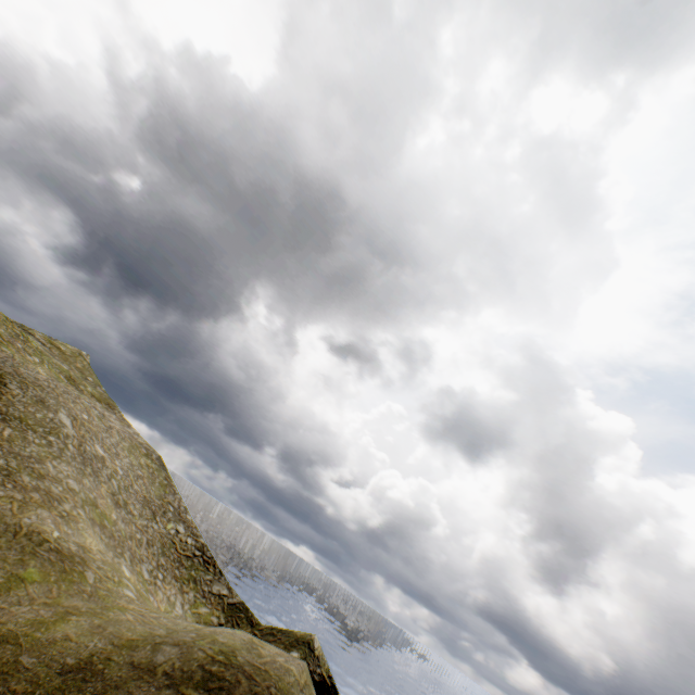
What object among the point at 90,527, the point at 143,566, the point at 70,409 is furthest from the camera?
the point at 70,409

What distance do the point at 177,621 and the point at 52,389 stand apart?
86.2 ft

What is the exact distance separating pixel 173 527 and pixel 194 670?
1158 inches

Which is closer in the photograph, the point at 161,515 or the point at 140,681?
the point at 140,681

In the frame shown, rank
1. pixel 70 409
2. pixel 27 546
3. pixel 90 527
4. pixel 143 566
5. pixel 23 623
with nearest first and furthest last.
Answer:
pixel 23 623
pixel 27 546
pixel 90 527
pixel 143 566
pixel 70 409

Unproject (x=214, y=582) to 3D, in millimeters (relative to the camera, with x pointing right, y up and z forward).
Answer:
(-13997, -24737, 36562)

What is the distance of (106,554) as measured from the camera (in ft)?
73.3

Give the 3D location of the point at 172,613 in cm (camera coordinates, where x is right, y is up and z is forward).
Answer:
(-1511, -2287, 2994)

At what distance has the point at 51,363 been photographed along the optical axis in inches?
1861

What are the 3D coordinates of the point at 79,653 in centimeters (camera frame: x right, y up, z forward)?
(-1004, -1147, 1304)

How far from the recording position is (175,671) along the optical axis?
43.9ft

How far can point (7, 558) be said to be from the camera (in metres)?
16.2

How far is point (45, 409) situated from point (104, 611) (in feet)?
68.8

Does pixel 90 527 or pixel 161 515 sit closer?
pixel 90 527

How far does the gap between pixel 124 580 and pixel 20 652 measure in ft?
29.9

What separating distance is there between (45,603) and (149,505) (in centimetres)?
2432

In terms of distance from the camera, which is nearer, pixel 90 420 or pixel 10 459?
pixel 10 459

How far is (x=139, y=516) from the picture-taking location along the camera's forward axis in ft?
113

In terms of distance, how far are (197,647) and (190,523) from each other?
3075 centimetres

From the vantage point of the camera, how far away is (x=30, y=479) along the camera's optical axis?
22281mm

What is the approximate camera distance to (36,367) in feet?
125

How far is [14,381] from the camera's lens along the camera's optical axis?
29891 mm

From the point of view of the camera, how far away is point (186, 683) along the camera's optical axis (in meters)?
13.0
